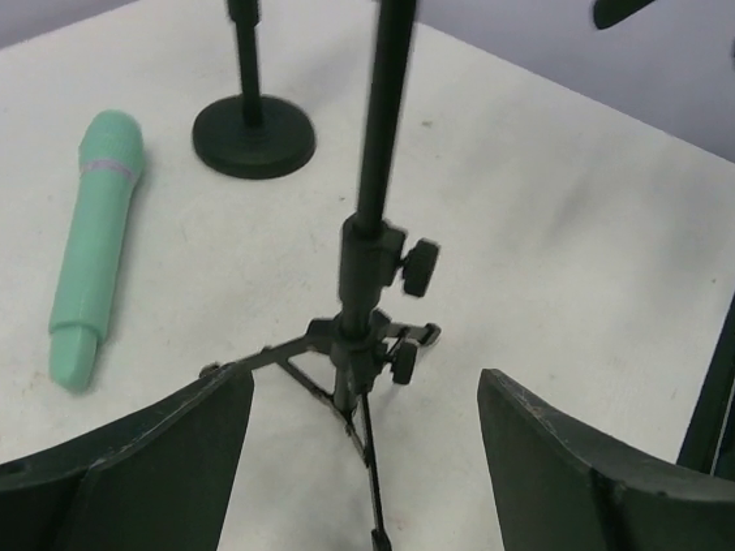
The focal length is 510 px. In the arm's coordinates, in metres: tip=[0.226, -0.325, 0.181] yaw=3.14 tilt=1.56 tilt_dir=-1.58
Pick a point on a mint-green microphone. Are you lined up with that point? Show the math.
Mint-green microphone: at (111, 150)
Going straight down, the gripper lands at: (337, 537)
Gap right in the image ≈ -0.186 m
Gap up in the image ≈ 0.252 m
Image right, in the arm's axes = (cos(yaw), sin(yaw)) = (cos(3.14), sin(3.14)) = (-1.000, 0.002)
Image up, in the arm's axes = (-sin(yaw), cos(yaw)) = (-0.002, -1.000)
Move = gap right × image right + gap up × image up = -0.186 × (-1.000, 0.002) + 0.252 × (-0.002, -1.000) = (0.185, -0.252) m
Target = tip + move = (0.226, -0.325) + (0.185, -0.252) = (0.411, -0.577) m
Length of the move = √(0.185² + (-0.252)²) = 0.313 m
Lined up (within 0.02 m)? 0.313 ≥ 0.02, so no
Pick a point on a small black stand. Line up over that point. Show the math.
Small black stand: at (253, 136)
Going straight down, the gripper lands at: (337, 537)
Gap right in the image ≈ -0.095 m
Gap up in the image ≈ 0.321 m
Image right, in the arm's axes = (cos(yaw), sin(yaw)) = (cos(3.14), sin(3.14)) = (-1.000, 0.002)
Image up, in the arm's axes = (-sin(yaw), cos(yaw)) = (-0.002, -1.000)
Move = gap right × image right + gap up × image up = -0.095 × (-1.000, 0.002) + 0.321 × (-0.002, -1.000) = (0.094, -0.321) m
Target = tip + move = (0.226, -0.325) + (0.094, -0.321) = (0.320, -0.646) m
Length of the move = √(0.094² + (-0.321)²) = 0.334 m
Lined up already (within 0.02 m)? 0.334 ≥ 0.02, so no
